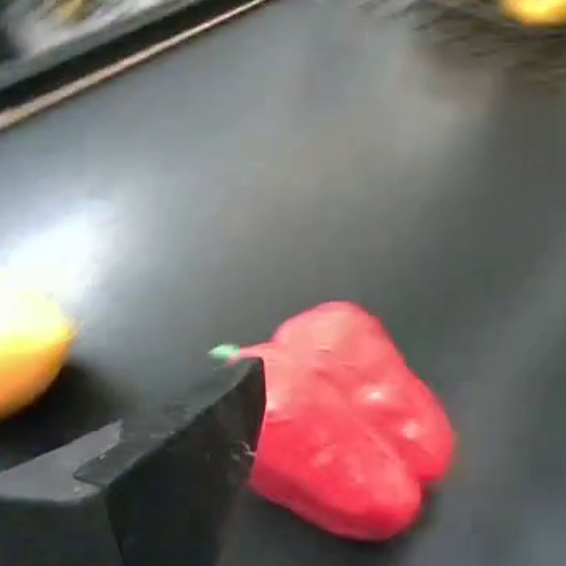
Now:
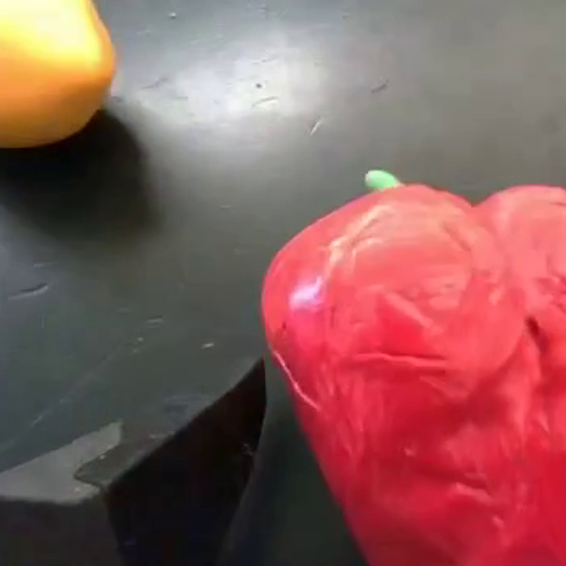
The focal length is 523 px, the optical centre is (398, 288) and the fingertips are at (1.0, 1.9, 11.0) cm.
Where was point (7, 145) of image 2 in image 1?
[8, 413]
